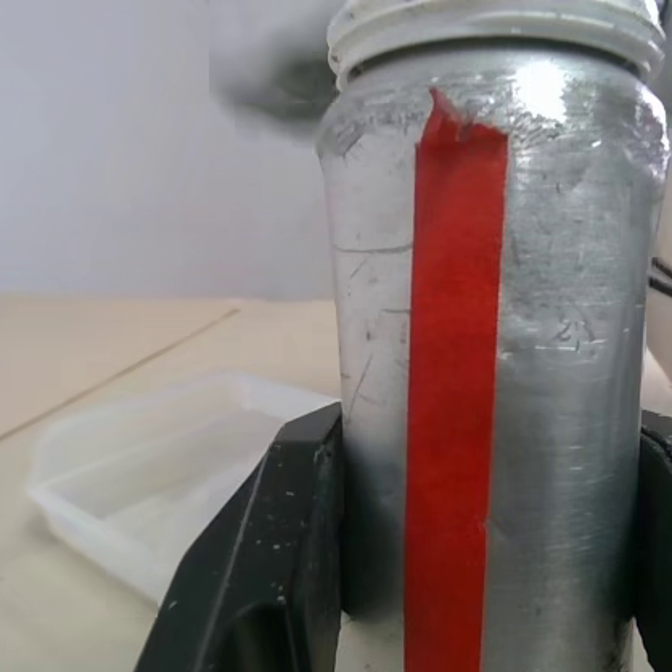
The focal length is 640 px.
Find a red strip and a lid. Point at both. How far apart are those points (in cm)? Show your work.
Red strip: at (463, 156), depth ≈ 6.6 cm
Lid: at (370, 28), depth ≈ 7.0 cm
Gap across the image ≈ 1.9 cm
Depth gap = 7.0 - 6.6 = 0.4 cm
Distance = sqrt(gap across the image^2 + depth gap^2) = sqrt(1.9^2 + 0.4^2) = 1.9 cm
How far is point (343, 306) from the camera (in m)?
0.080
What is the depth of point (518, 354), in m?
0.068
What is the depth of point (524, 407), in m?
0.069
